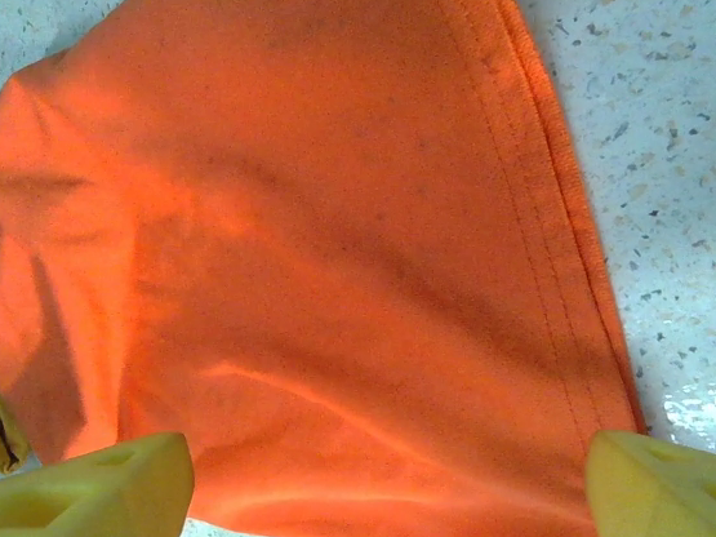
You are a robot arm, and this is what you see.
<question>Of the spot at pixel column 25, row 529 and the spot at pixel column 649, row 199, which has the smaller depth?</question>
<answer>The spot at pixel column 25, row 529</answer>
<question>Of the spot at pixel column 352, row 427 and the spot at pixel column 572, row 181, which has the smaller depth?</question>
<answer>The spot at pixel column 572, row 181</answer>
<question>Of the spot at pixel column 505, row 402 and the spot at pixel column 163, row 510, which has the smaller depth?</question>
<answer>The spot at pixel column 163, row 510</answer>
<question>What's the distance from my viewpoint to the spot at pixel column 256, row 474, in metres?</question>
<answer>0.260 m</answer>
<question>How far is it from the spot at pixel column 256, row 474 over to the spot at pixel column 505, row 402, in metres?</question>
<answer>0.146 m</answer>
